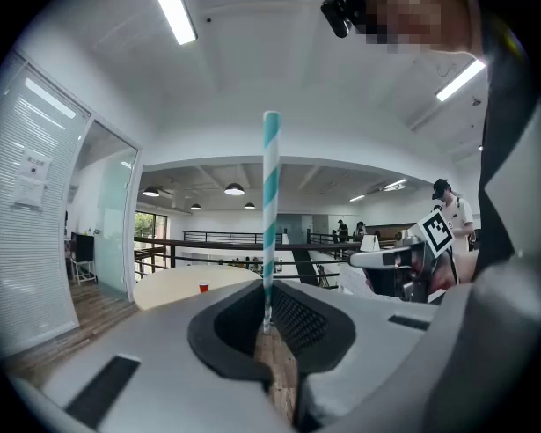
### In this picture, how far from the camera is the cup? [metres] Leave out the unit. If it isn't there, say "unknown".
0.72

### Which of these two is further from the camera: point (330, 105), point (208, 204)?
point (208, 204)

